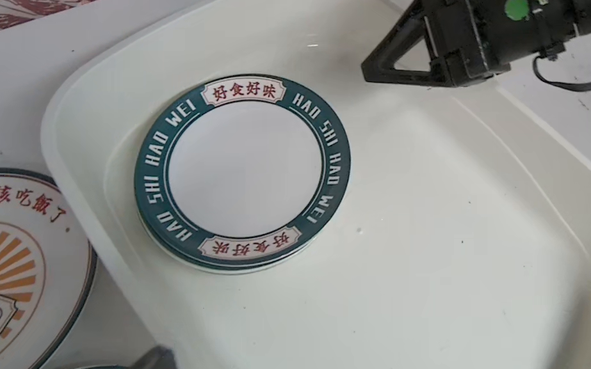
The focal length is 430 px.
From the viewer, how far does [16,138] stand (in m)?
0.456

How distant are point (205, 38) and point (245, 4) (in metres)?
0.051

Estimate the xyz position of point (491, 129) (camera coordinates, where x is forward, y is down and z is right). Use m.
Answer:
(0.405, -0.051, 0.197)

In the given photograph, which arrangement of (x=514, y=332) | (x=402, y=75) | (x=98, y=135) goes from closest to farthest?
(x=402, y=75) < (x=514, y=332) < (x=98, y=135)

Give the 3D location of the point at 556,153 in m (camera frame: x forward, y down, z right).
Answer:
(0.359, -0.025, 0.238)

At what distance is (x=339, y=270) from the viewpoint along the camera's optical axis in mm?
396

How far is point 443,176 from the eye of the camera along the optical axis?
0.436m

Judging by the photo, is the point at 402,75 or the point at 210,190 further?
the point at 210,190

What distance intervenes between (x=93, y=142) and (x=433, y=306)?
31.3 centimetres

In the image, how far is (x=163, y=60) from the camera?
423mm

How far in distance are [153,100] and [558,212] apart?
0.402 metres

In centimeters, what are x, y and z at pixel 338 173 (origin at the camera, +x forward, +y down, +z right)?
(40.3, -1.1, 4.2)

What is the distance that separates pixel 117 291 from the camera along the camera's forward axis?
15.51 inches

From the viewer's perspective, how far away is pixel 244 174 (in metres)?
0.414

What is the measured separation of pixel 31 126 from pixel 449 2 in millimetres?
401

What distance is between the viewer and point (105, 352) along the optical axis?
1.229ft

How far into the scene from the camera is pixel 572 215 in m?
0.375

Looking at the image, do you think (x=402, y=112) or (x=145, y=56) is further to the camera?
(x=402, y=112)

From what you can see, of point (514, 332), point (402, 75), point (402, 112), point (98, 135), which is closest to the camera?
point (402, 75)

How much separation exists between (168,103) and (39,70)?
0.145 m

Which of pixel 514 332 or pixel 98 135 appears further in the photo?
pixel 98 135

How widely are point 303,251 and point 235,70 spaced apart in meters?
0.200

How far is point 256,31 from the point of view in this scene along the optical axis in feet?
1.545
